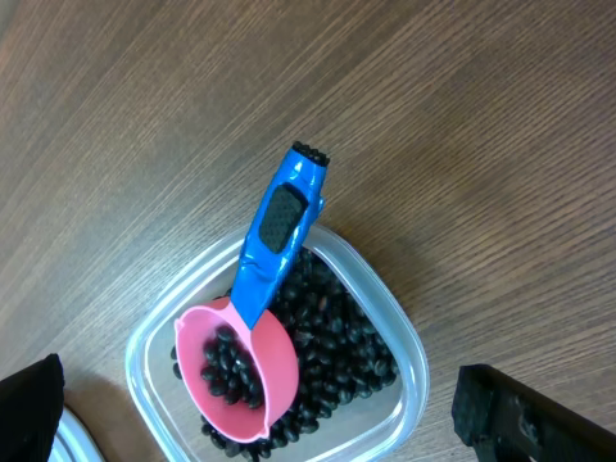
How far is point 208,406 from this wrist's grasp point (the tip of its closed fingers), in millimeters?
160

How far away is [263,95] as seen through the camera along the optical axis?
0.253m

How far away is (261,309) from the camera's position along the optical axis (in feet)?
0.589

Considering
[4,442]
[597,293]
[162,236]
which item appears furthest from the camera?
[162,236]

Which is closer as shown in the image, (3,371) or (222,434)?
(222,434)

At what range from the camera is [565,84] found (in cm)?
19.8

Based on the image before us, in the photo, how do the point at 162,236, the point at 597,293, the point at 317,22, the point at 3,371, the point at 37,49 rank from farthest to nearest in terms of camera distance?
1. the point at 3,371
2. the point at 37,49
3. the point at 162,236
4. the point at 317,22
5. the point at 597,293

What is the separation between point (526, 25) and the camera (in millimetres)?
199

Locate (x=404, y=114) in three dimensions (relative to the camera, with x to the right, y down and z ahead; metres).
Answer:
(0.050, -0.061, 0.225)

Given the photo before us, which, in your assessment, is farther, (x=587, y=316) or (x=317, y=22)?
(x=317, y=22)

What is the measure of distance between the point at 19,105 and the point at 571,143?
0.405 metres

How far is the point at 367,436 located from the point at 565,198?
0.143m

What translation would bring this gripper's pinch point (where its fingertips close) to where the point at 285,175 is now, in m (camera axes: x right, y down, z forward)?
(0.001, -0.056, 0.063)

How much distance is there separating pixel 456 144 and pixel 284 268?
11.5 cm

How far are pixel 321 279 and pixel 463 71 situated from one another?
0.128 meters

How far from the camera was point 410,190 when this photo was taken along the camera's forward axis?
0.755 ft

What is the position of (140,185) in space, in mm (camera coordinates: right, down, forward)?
(-126, -34, 301)

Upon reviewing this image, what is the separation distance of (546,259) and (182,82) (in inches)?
9.33

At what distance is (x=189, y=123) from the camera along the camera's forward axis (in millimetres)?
276

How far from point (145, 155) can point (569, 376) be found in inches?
11.34

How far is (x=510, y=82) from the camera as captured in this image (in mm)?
205

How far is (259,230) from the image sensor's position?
168 millimetres

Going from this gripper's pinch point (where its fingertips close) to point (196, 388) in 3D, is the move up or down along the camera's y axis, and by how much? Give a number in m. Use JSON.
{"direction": "down", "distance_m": 0.057}

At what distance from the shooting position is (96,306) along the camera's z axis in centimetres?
34.1

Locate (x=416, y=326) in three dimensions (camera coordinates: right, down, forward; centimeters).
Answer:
(6.0, 5.4, 24.0)

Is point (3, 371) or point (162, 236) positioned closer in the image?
point (162, 236)

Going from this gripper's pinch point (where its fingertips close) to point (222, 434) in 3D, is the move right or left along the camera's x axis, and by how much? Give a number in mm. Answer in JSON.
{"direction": "left", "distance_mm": 36}
